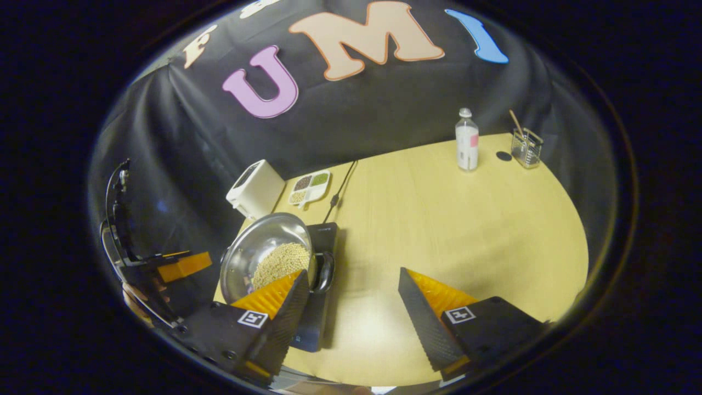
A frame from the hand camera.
Prompt: Looking at this photo, what's the depth of the spot at pixel 500,227 in inches? Format: JSON
Response: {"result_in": 10.3}

Prompt: Find the distance between the spot at pixel 225,230 and the spot at pixel 500,227. Use inches. Format: JSON
Response: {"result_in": 40.4}

Prompt: Can you tell how far the spot at pixel 293,185 is from the camera in inches? Format: JSON
Response: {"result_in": 27.6}

Prompt: What distance is the spot at pixel 315,77 from the camera at in inches? Format: JSON
Response: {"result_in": 15.1}

Prompt: Need to know if the spot at pixel 385,169 is further from the camera than the spot at pixel 289,223. Format: JSON
Response: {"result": true}

